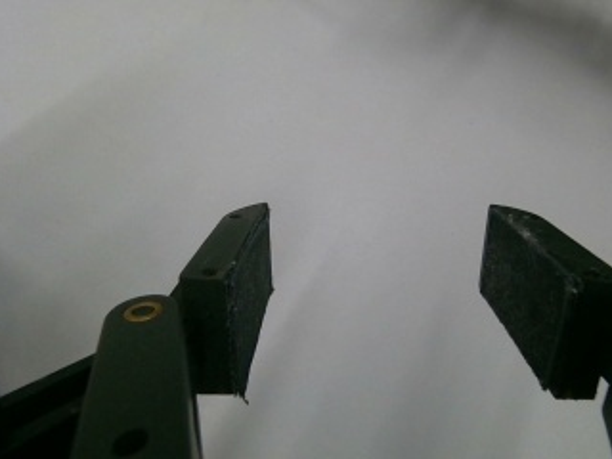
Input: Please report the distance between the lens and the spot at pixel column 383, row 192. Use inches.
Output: 8.2 inches
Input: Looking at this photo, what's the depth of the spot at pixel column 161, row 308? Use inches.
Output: 2.8 inches
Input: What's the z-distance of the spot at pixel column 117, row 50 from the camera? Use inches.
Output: 8.3 inches
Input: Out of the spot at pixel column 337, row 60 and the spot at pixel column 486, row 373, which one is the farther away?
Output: The spot at pixel column 337, row 60
